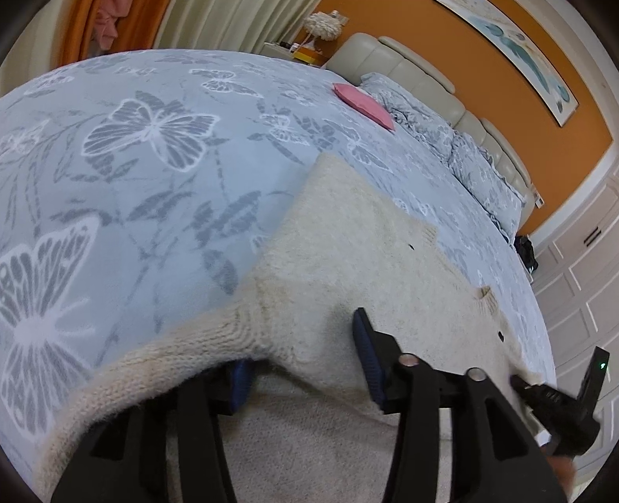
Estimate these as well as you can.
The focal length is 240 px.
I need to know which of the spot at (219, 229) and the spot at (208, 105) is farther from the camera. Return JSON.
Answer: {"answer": "spot at (208, 105)"}
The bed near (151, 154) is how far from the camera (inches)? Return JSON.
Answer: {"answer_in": 5.5}
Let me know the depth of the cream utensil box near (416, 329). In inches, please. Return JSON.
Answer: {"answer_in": null}
